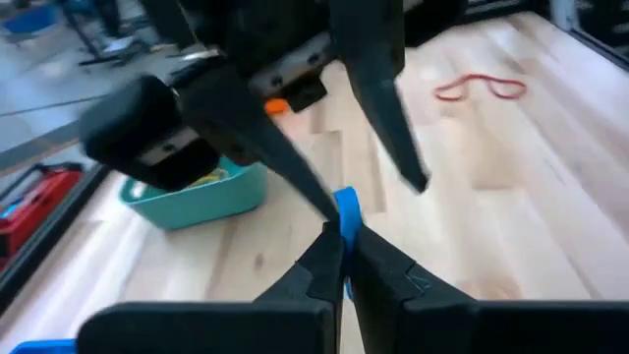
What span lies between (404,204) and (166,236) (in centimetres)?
26.4

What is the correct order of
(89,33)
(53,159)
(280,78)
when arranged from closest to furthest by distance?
(280,78)
(53,159)
(89,33)

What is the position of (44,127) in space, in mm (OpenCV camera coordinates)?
(-2597, -503, 3002)

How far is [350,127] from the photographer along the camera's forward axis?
43.8 cm

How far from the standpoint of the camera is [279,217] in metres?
0.344

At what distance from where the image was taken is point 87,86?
3648 mm

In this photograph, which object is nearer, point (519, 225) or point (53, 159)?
point (519, 225)

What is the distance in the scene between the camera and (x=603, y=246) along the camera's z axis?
0.804 ft

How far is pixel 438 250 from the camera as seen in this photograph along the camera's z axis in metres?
0.274

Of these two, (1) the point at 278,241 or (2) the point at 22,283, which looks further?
(2) the point at 22,283

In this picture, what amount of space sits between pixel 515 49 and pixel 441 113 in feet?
0.664

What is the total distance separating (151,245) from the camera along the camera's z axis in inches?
13.96

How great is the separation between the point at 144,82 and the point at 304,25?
73 millimetres

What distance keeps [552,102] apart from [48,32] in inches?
245.18

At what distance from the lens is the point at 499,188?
30.7 centimetres

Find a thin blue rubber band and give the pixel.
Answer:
[349, 212]

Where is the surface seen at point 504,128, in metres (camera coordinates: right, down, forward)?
(0.217, -0.060, 0.367)

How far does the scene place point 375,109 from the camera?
11.9 cm
